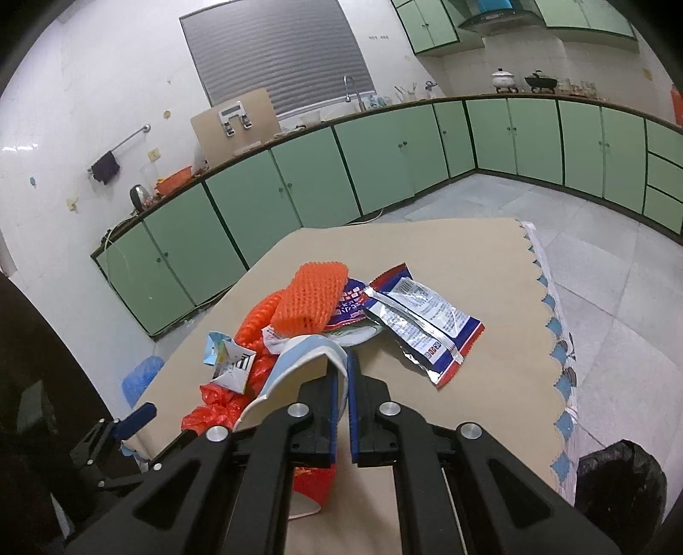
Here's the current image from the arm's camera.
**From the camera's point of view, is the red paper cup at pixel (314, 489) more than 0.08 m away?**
yes

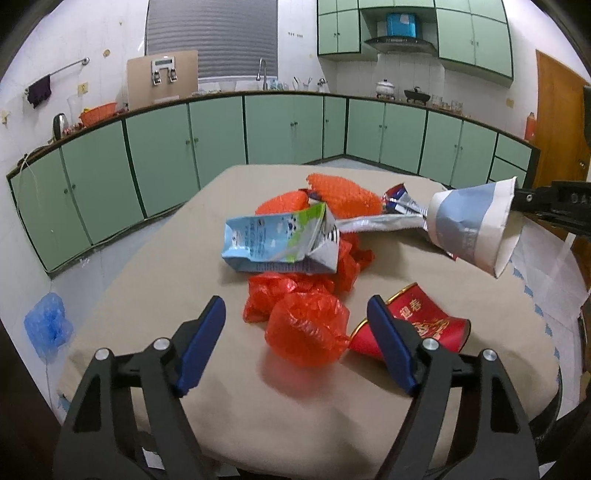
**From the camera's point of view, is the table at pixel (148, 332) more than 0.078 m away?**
yes

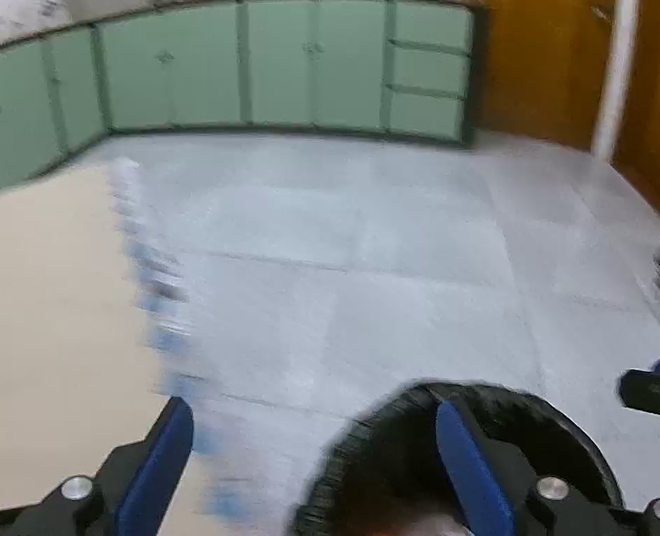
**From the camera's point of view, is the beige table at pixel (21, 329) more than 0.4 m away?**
no

